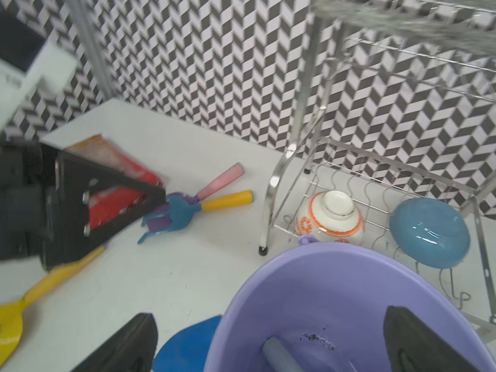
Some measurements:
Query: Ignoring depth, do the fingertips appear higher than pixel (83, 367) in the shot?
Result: Yes.
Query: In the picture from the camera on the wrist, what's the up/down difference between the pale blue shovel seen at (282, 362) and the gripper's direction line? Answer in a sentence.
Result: The pale blue shovel seen at (282, 362) is 19.6 cm down.
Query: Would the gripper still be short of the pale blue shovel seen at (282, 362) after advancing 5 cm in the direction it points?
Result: Yes.
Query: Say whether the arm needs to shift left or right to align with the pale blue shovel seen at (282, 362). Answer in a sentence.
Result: It's right for the pale blue shovel seen at (282, 362).
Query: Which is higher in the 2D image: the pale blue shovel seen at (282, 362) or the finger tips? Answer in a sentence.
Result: The finger tips are higher in the 2D image.
